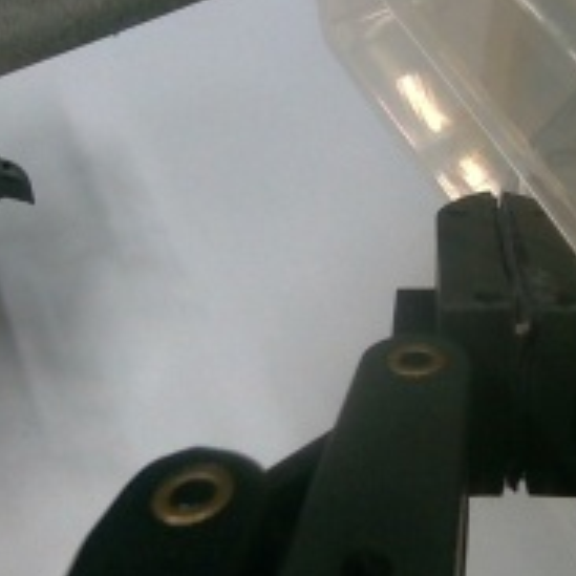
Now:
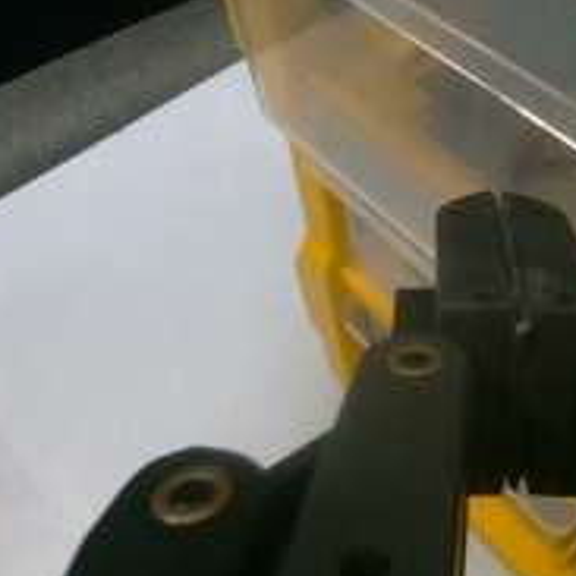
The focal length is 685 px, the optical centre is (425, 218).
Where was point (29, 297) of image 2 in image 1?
[194, 106]
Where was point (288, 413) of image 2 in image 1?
[406, 256]
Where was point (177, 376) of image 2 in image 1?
[314, 202]
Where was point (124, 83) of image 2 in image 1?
out of view
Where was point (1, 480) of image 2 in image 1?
[158, 255]
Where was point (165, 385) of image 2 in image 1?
[302, 208]
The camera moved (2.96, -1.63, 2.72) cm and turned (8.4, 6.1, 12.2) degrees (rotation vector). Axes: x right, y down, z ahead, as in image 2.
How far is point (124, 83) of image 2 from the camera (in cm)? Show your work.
In image 1: out of view, so can't triangulate
Estimated depth: about 142.0 cm
